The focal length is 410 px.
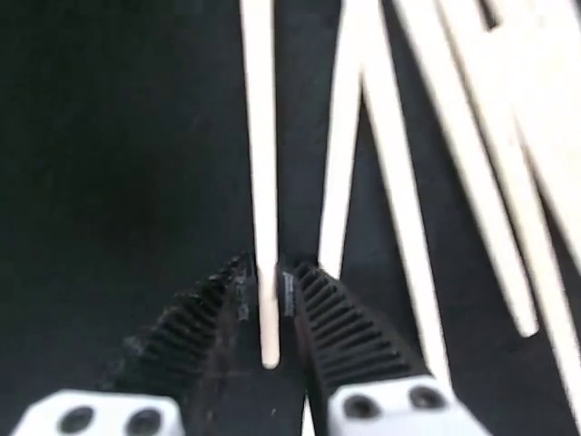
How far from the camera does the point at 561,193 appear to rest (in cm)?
10.6

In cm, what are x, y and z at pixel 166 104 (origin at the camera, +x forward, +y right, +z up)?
(9.5, -3.1, 2.6)

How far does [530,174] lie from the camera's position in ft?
0.34

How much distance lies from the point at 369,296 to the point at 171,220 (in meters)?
0.06

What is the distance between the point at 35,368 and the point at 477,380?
0.15 meters

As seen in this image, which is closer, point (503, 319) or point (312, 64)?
point (312, 64)

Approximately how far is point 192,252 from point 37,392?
88 millimetres

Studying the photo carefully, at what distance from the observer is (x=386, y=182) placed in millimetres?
106

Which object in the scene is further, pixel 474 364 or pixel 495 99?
pixel 474 364

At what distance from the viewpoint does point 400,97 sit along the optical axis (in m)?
0.09

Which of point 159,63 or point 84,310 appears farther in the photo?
point 84,310

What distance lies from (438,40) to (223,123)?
0.05 m

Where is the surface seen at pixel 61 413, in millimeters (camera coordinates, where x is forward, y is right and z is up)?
(71, -42, -34)

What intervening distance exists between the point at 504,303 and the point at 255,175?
0.08 meters

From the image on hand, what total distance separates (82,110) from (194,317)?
0.06m

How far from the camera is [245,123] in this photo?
97 millimetres

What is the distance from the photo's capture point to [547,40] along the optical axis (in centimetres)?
9.0

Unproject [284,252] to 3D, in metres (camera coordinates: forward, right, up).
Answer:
(0.115, -0.004, -0.010)

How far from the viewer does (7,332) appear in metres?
0.13

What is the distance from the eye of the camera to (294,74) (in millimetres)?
92

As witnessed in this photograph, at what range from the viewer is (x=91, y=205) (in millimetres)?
108
